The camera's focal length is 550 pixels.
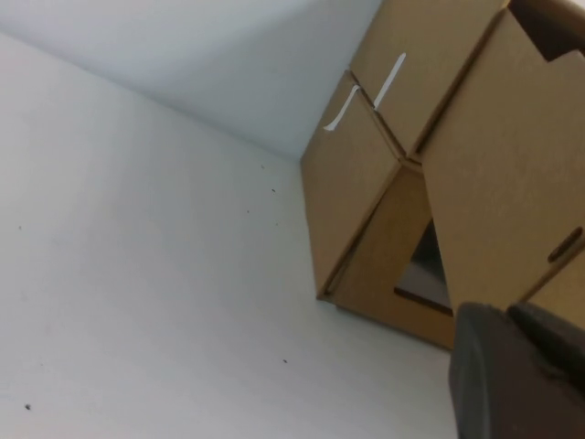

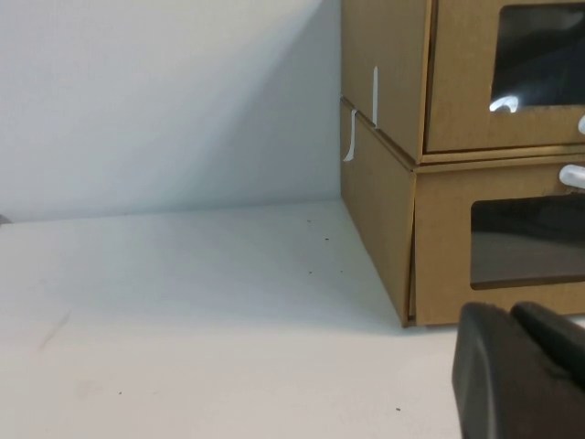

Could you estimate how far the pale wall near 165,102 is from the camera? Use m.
0.741
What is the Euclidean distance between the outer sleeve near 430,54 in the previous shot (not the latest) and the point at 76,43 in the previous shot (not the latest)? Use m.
0.484
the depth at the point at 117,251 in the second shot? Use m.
0.682
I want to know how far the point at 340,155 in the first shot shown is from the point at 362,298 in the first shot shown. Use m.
0.183
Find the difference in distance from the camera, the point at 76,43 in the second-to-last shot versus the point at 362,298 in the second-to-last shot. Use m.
0.256
